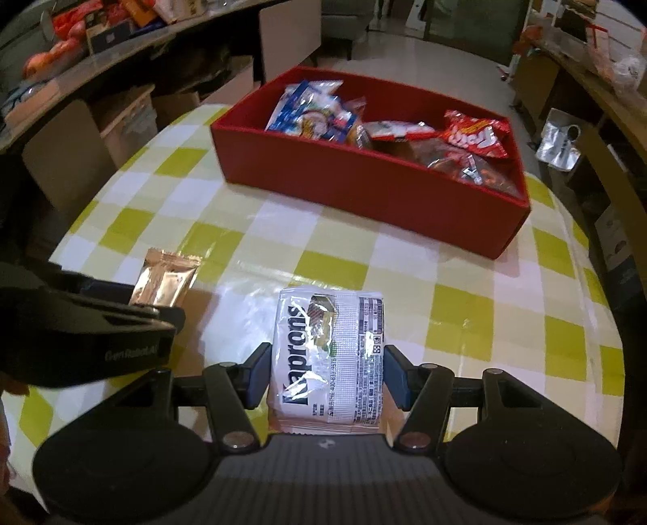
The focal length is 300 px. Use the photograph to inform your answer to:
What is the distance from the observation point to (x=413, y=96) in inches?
12.17

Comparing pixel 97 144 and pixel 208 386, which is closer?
pixel 208 386

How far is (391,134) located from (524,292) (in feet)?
0.61

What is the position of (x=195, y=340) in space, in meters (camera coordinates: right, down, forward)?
(-0.098, 0.045, 0.208)

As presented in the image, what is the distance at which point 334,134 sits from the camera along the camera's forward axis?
26.0 centimetres

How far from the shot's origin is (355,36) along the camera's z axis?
42.07 inches

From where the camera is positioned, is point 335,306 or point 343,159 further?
point 343,159

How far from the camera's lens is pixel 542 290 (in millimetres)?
230

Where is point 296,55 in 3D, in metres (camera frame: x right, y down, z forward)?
(-0.106, -0.806, 0.851)

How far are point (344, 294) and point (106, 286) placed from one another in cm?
15.3

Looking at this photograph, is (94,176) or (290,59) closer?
(94,176)

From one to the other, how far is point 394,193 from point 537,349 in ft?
0.58

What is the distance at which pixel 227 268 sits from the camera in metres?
0.24

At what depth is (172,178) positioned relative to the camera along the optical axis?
0.30 metres

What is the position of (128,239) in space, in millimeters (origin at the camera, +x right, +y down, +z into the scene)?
(-202, -42, 258)

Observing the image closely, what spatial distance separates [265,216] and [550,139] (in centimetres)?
83.3

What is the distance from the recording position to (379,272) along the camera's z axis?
23.9cm

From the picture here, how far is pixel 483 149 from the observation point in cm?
24.7

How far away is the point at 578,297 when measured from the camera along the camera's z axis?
22.6cm

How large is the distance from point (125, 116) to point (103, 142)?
10.1 cm

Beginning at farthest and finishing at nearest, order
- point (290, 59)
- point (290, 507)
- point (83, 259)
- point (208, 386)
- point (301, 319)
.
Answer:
point (290, 59)
point (83, 259)
point (301, 319)
point (208, 386)
point (290, 507)

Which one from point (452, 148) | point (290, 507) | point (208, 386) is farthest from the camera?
point (452, 148)

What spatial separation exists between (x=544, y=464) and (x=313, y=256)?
0.22 metres
